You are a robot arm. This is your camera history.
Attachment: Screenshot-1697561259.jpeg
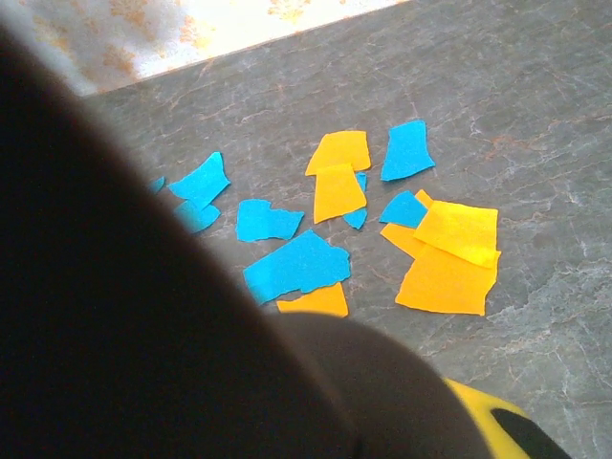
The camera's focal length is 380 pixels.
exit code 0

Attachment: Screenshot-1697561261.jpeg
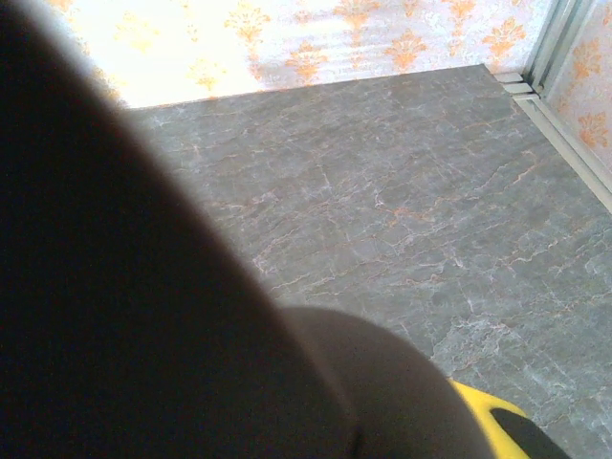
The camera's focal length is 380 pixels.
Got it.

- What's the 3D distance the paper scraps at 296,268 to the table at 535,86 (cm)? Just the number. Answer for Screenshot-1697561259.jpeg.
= 28.0
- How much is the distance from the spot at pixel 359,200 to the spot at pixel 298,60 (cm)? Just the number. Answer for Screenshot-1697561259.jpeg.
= 24.9
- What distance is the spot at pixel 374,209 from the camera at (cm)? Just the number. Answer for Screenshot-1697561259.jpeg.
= 33.4
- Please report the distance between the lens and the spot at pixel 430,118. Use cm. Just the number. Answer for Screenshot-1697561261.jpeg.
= 48.4
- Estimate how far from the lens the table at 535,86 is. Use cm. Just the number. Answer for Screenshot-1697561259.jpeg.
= 34.7
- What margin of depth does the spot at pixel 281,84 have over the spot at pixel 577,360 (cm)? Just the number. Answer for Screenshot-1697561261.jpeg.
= 26.3
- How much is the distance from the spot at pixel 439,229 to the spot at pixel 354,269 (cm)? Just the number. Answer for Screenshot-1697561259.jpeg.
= 7.6
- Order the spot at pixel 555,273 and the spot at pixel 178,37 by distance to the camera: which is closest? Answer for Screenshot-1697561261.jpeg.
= spot at pixel 555,273
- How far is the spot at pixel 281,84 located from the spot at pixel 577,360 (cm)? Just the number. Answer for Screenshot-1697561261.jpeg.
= 47.7
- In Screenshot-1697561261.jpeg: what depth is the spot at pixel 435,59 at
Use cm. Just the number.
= 54.4
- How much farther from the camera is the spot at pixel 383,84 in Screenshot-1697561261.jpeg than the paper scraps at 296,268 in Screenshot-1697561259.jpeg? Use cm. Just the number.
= 21.2
